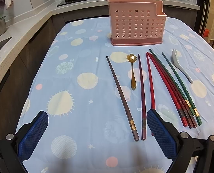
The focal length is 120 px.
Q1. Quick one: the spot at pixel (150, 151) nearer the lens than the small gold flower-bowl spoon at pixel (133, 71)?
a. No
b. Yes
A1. b.

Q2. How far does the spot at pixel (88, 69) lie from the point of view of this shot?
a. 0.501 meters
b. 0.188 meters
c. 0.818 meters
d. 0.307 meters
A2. d.

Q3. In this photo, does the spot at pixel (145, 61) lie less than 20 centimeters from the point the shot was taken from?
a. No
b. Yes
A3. a.

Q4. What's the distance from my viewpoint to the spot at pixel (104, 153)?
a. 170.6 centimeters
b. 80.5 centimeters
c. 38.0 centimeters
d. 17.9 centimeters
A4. d.

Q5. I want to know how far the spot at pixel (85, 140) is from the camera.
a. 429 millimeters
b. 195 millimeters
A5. b.

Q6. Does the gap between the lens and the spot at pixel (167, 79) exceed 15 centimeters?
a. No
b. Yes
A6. b.

